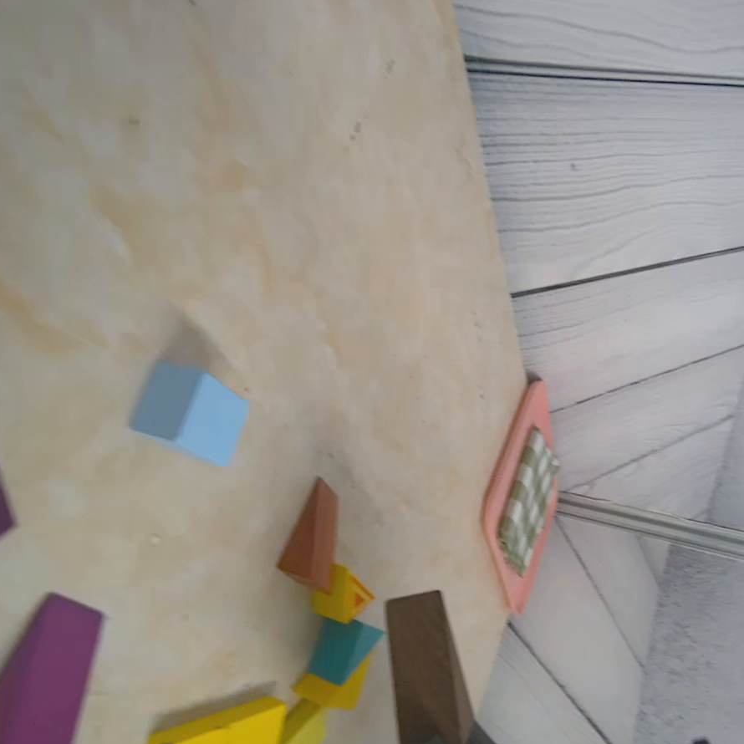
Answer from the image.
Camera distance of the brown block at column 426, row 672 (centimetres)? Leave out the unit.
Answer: 23.4
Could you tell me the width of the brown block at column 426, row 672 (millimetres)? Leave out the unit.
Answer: 29
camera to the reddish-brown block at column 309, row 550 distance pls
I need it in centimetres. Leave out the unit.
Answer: 33.8
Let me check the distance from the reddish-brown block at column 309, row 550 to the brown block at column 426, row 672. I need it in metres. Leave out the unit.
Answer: 0.128
